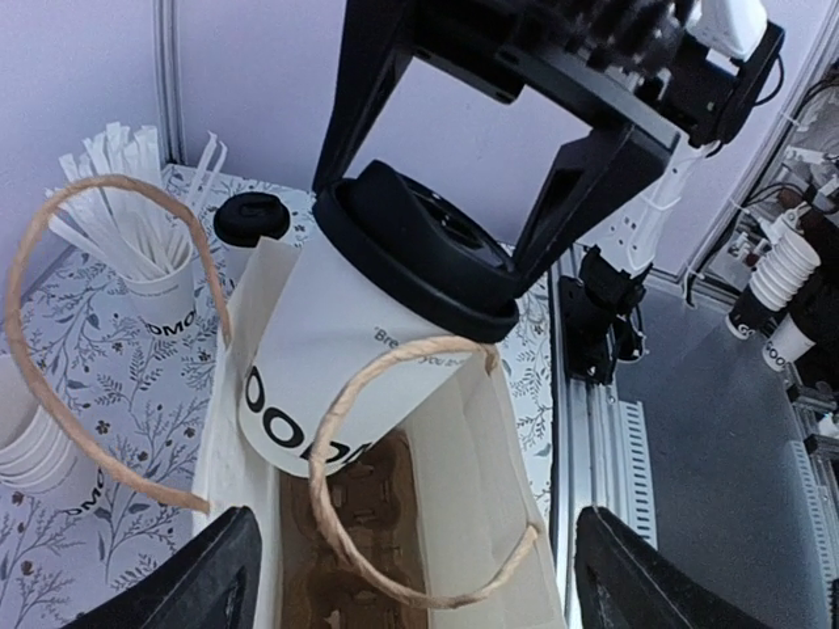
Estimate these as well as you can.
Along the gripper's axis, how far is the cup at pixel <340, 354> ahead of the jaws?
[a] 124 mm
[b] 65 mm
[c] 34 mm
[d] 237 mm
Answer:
b
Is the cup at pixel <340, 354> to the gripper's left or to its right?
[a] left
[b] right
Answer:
a
